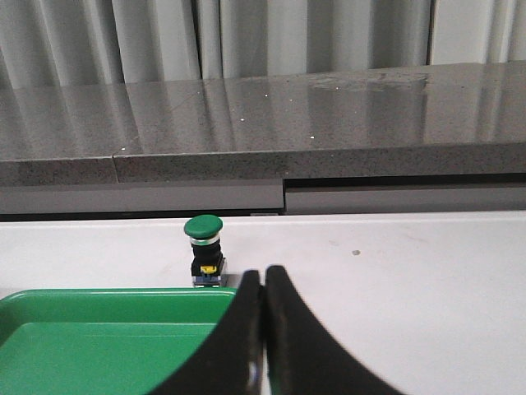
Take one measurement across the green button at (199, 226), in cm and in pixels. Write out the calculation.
Real size: about 3.6 cm
Endpoints: (185, 226), (222, 226)
Size in the image = 222 - 185 = 37 px
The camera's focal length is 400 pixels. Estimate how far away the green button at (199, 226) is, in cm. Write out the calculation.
Distance = focal length * real size / size in the image = 400 * 3.6 / 37 = 38.9 cm
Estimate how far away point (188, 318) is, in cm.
38.1
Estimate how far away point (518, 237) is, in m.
0.48
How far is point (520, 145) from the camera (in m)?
0.48
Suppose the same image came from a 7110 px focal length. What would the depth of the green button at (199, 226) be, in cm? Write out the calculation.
Distance = focal length * real size / size in the image = 7110 * 3.6 / 37 = 691.8 cm
